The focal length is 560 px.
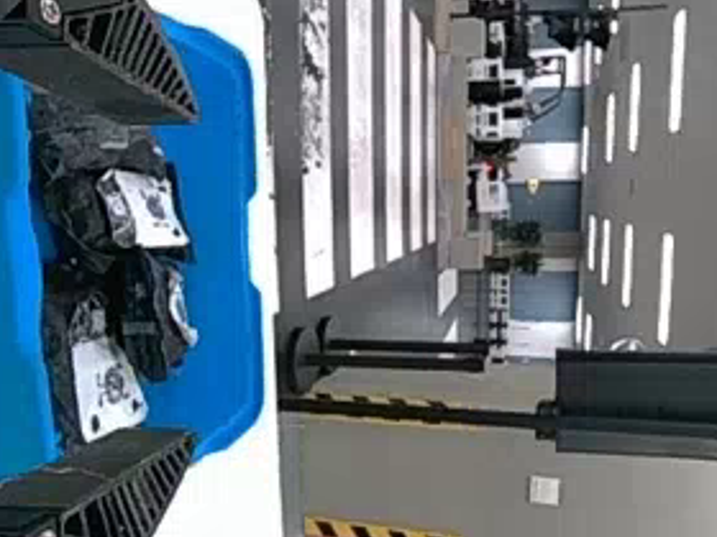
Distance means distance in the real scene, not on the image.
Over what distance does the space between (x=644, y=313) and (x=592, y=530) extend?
5.315m

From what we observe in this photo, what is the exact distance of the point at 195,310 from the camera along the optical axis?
19.38 inches

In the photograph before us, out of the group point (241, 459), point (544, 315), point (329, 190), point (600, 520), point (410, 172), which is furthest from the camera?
point (544, 315)

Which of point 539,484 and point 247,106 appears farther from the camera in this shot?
point 539,484

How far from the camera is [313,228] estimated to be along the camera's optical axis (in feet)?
9.508

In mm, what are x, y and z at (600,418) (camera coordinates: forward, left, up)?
(1606, -727, -451)

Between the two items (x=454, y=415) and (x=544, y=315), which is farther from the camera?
(x=544, y=315)

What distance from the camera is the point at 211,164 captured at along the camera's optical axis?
1.572ft

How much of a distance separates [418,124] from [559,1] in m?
5.049

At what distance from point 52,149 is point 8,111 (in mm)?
81

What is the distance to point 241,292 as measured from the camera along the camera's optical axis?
1.607ft

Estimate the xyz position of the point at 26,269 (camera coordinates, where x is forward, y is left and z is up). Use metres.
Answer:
(0.287, 0.165, -0.001)

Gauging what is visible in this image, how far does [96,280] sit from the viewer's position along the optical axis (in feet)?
1.257

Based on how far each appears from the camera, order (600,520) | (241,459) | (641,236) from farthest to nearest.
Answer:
1. (641,236)
2. (600,520)
3. (241,459)

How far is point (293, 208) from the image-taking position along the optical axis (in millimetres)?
2639

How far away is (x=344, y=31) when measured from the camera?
323.5 cm

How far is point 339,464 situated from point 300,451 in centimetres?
20.3

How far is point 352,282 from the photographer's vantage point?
3.529m

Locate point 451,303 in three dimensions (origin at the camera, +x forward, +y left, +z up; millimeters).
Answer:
(8142, -1393, -514)

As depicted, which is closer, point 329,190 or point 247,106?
point 247,106

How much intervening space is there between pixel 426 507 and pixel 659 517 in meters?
1.024

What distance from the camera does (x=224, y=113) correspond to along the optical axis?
0.472m

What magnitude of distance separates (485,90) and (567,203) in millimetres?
2881
